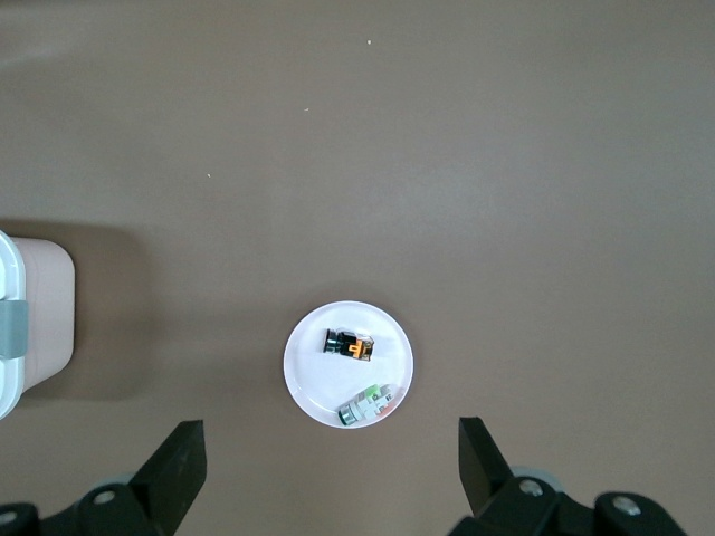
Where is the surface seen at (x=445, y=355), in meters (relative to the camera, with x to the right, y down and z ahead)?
(0.124, 0.125, 0.630)

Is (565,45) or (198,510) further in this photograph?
(198,510)

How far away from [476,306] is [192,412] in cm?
44.6

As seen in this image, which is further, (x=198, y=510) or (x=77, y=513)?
(x=198, y=510)

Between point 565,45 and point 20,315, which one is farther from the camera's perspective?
point 565,45

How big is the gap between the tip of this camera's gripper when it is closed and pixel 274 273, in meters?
0.478

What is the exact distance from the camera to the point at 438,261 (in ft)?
2.041

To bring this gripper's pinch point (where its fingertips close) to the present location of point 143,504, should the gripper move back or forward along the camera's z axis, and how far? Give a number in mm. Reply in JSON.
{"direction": "back", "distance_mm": 53}

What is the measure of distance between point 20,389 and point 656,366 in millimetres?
838

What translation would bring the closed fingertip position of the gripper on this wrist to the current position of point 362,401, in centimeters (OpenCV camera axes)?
(1.4, 12.4, 44.0)

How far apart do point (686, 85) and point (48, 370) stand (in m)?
0.957

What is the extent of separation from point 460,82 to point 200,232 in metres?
0.428

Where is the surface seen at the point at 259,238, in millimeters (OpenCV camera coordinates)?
(-144, -45, 622)

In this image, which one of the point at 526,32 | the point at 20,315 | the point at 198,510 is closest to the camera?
the point at 20,315

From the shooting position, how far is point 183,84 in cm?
60.8

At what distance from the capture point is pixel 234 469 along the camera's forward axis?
64.2 centimetres

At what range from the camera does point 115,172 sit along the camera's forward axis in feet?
2.024

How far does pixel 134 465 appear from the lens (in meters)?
0.643

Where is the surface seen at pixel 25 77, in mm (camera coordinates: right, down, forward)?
(-476, -273, 609)

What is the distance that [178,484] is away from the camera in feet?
0.416

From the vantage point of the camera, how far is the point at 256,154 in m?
0.614

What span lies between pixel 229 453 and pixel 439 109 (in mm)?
588

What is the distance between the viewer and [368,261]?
2.044 feet

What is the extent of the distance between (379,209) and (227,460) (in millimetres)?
435

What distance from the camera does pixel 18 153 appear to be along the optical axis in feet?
2.021

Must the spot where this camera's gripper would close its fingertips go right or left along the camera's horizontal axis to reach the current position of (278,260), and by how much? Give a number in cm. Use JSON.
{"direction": "left", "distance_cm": 10.6}

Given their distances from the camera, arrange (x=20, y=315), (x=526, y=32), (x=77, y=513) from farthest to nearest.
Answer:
(x=526, y=32) → (x=20, y=315) → (x=77, y=513)
